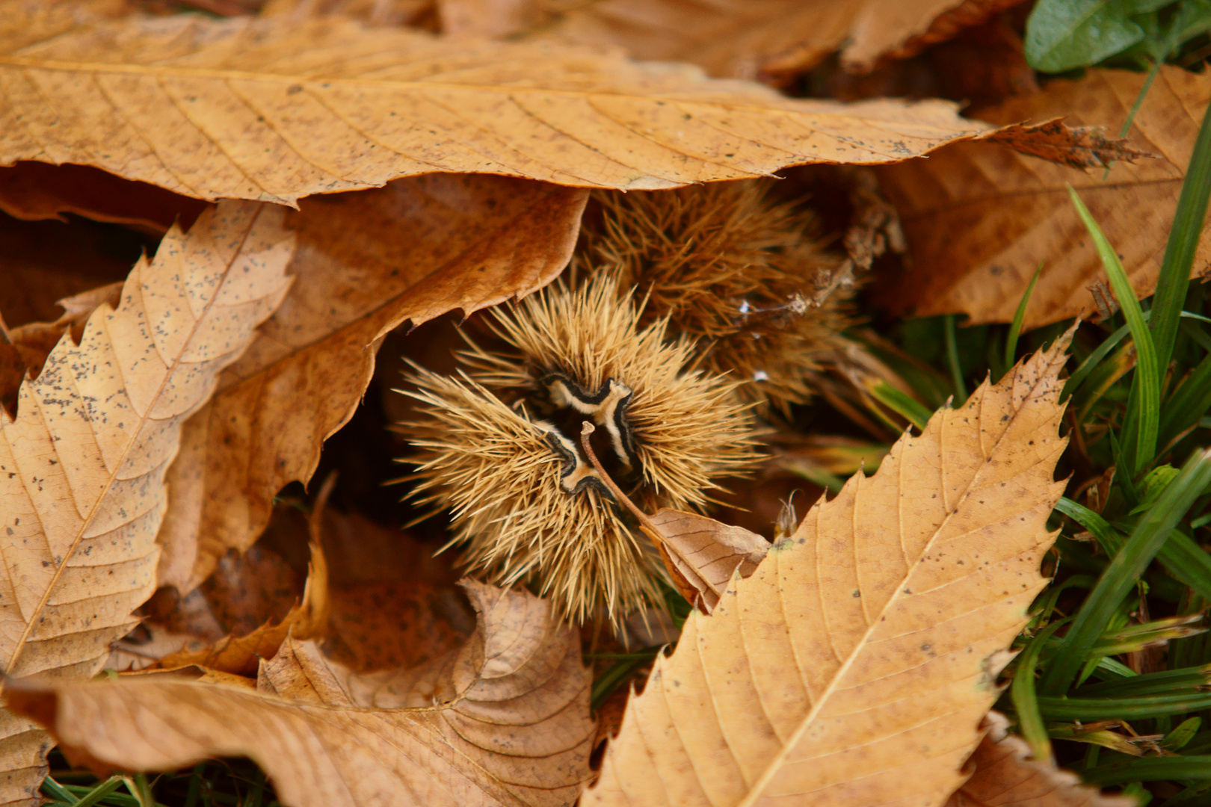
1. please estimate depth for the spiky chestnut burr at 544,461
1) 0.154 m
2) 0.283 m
1
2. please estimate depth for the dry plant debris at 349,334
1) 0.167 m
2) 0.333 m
1
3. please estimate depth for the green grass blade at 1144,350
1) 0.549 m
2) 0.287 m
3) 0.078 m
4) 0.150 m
4
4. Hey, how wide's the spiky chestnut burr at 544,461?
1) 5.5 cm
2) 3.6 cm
1
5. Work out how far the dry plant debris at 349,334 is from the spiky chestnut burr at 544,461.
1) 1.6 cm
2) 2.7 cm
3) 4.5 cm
3
